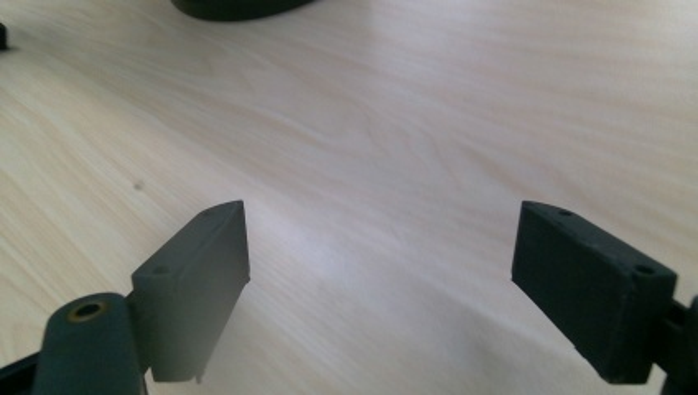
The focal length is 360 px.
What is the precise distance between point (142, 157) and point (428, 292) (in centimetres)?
18.5

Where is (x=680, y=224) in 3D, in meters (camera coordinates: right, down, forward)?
(0.139, 0.012, 0.148)

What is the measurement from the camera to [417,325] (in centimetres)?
14.2

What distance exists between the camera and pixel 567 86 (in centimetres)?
19.9

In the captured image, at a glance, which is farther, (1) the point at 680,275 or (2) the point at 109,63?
(2) the point at 109,63

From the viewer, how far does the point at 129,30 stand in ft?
1.017

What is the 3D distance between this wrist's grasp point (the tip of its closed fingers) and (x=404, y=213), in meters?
0.061

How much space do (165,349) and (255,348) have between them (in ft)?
0.280

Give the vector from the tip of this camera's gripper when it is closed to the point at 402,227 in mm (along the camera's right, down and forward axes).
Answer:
(16, 8, 54)

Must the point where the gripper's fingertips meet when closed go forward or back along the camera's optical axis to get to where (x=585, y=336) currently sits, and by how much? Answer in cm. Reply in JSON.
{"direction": "back", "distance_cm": 3.7}

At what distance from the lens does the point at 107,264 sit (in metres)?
0.178

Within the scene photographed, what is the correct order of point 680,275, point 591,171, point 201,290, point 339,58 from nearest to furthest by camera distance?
point 201,290 → point 680,275 → point 591,171 → point 339,58

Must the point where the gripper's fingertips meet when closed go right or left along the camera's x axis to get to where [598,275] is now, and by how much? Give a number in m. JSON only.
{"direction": "right", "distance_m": 0.042}

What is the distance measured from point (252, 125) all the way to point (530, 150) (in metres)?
0.157

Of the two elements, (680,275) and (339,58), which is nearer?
(680,275)

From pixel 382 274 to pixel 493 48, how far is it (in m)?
0.165

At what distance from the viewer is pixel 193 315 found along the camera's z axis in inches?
2.74

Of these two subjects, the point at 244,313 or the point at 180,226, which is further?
the point at 180,226

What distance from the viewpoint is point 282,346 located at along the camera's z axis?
145mm

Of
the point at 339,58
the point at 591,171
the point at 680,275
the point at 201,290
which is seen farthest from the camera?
the point at 339,58

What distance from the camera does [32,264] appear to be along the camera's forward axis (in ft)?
0.605

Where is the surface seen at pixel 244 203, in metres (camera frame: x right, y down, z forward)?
(-0.054, 0.003, 0.188)

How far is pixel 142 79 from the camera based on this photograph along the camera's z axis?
0.264 metres

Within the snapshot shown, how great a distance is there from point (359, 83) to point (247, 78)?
0.080 m

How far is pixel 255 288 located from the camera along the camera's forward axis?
16.0 cm

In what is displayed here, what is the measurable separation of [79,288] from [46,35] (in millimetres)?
289

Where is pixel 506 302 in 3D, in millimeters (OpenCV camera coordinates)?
(63, 42, 142)
